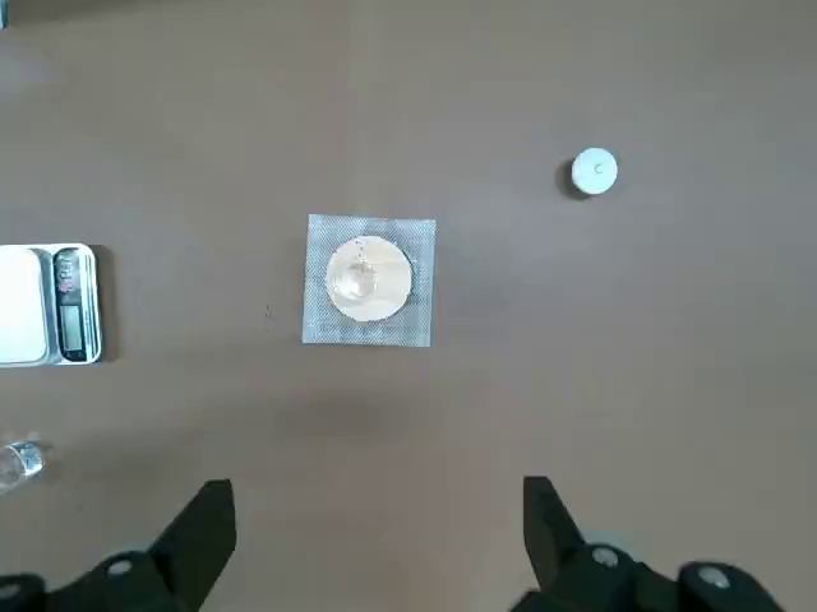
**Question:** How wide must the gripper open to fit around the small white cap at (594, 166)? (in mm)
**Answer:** roughly 50 mm

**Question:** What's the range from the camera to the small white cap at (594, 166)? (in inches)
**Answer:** roughly 22.1 in

